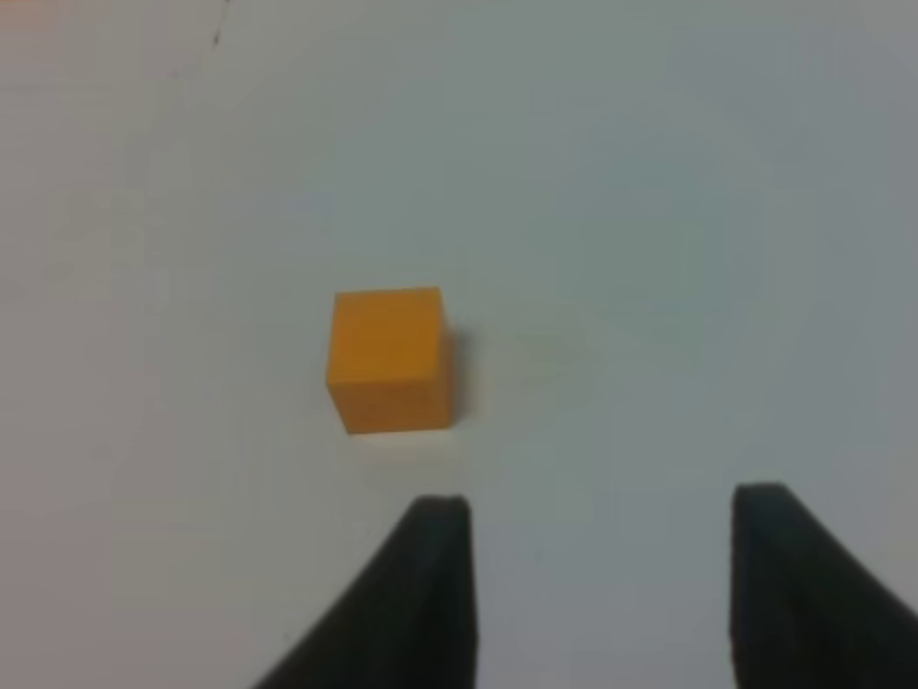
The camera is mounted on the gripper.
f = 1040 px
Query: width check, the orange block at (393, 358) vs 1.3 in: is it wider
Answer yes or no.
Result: Yes.
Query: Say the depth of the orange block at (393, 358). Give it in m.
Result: Approx. 0.374 m.
